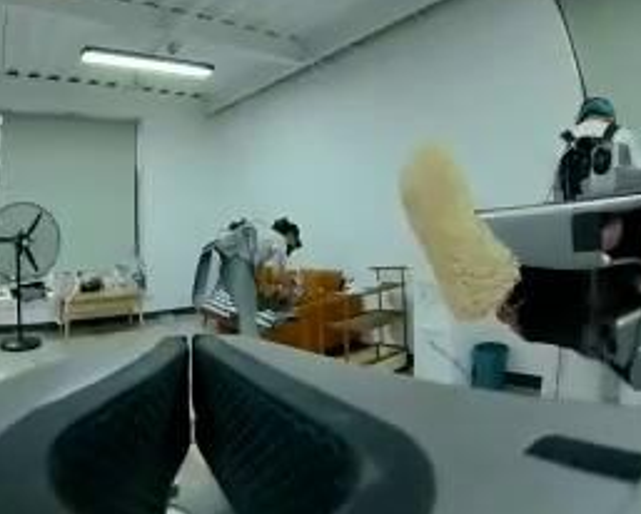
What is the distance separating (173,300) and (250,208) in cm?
151.7

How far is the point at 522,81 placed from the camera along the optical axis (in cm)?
248.2

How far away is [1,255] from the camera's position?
2.71 m

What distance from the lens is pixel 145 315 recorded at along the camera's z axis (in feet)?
14.13

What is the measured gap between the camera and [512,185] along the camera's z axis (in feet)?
8.69

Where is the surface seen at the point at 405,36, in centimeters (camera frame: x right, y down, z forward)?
(82.3, -178.8, 294.8)

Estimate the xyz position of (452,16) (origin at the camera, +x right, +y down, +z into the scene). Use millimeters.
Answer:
(1160, -1776, 2672)

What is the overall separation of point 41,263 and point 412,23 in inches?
161.95

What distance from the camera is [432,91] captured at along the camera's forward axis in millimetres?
2894

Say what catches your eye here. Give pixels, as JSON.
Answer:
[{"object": "sponge", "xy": [455, 230]}]

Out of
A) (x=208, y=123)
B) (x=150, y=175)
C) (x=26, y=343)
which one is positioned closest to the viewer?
(x=26, y=343)

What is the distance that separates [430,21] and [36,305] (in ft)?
15.38

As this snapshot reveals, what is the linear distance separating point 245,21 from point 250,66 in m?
1.03

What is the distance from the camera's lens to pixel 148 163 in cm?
425.6

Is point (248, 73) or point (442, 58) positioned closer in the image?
point (442, 58)

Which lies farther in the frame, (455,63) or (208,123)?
(208,123)

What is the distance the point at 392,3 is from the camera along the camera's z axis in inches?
106.87

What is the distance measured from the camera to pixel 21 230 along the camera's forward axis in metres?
2.83
